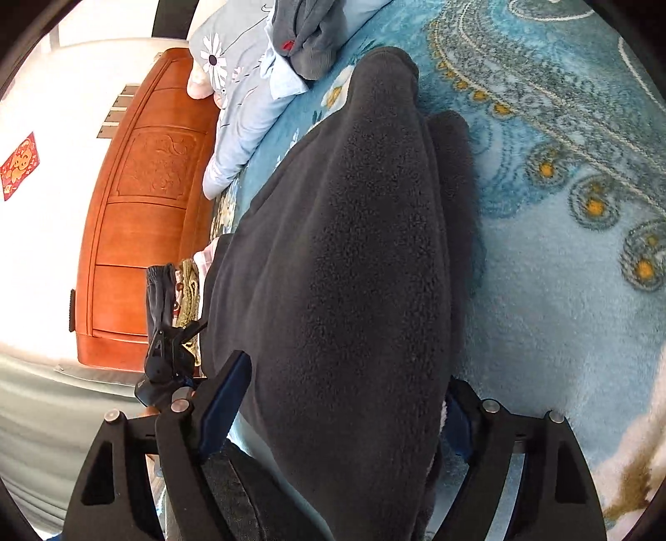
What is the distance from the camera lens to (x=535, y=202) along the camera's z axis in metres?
0.067

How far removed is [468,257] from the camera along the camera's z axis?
91 mm

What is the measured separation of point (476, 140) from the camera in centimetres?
8.7

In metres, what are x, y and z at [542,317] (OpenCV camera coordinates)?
(0.072, 0.011, 0.065)

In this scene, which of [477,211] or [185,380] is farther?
[185,380]

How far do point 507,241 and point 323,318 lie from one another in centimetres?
7.7

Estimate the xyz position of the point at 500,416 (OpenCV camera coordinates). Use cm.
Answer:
(5.4, 4.2, 6.2)

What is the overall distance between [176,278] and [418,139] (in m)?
0.644

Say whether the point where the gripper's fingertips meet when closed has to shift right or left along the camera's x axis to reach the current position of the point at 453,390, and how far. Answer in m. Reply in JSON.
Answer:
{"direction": "right", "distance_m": 0.043}

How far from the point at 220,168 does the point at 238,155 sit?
11.2 centimetres

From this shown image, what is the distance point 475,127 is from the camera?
86 mm

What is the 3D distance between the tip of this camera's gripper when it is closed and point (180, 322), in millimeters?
545

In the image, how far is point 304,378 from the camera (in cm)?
9.8

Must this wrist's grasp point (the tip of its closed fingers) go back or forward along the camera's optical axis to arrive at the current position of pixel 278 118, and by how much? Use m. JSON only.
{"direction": "forward", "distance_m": 0.250}

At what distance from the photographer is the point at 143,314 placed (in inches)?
31.39

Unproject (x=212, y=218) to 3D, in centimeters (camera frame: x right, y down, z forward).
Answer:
(-48.4, -27.2, 91.7)

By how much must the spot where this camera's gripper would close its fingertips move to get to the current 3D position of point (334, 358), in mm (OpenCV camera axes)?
(-1, -9, -37)

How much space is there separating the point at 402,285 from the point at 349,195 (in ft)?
0.133

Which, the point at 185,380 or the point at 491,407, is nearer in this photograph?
the point at 491,407

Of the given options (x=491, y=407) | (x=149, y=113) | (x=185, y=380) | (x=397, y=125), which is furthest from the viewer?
(x=149, y=113)

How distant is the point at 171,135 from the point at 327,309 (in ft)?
4.017

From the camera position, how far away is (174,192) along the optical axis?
855 mm

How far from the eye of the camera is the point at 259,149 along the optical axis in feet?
1.486

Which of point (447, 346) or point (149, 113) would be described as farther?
point (149, 113)

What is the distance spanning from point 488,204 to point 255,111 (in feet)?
1.438

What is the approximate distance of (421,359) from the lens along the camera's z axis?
7.5cm

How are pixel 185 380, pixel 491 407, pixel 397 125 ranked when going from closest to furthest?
pixel 491 407, pixel 397 125, pixel 185 380
